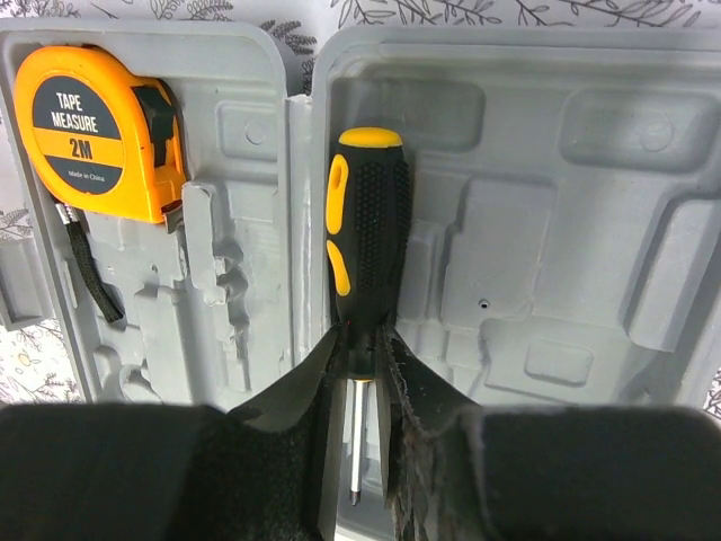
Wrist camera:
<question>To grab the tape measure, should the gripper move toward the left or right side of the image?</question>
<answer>left</answer>
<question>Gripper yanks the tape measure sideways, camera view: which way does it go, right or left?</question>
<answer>right</answer>
